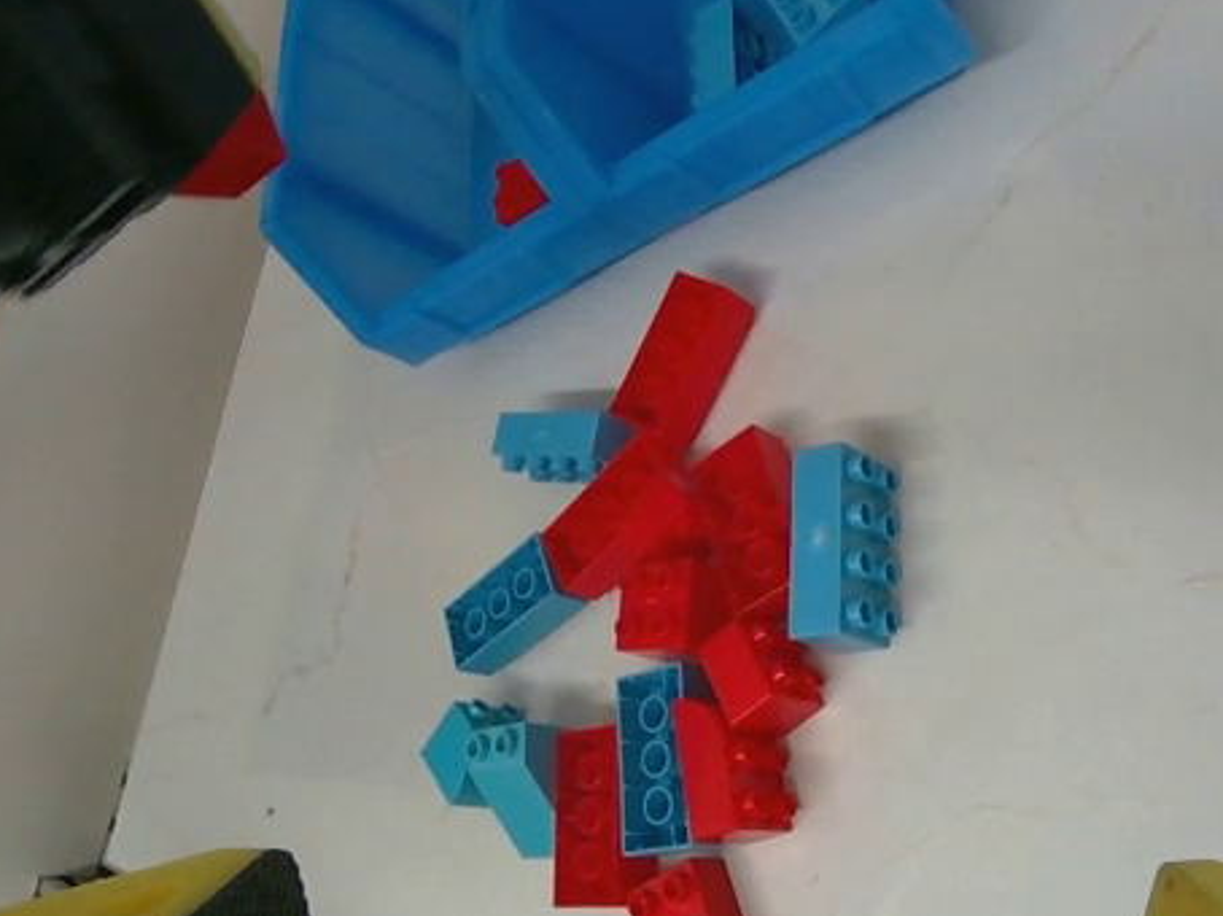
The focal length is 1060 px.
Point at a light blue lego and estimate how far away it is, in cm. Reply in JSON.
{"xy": [847, 572], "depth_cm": 33.4}
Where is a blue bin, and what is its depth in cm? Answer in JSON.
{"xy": [661, 41], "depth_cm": 47.2}
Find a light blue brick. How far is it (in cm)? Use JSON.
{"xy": [510, 755], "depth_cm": 39.4}
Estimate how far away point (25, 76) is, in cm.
25.1
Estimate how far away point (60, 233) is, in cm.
27.4
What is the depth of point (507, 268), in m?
0.457
